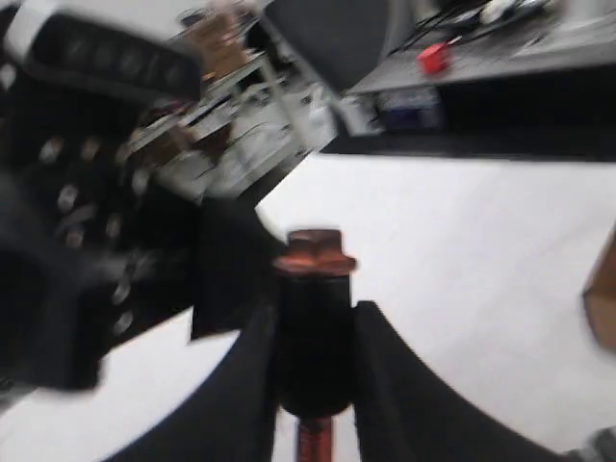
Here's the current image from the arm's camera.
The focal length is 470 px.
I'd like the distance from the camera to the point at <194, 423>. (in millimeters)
The depth is 77 millimeters.
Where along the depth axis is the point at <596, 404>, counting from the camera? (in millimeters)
I'd say 313 millimeters.
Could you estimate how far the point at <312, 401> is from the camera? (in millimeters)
It's 108 millimeters away.
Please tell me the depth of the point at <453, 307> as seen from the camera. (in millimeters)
About 435 millimeters from the camera.
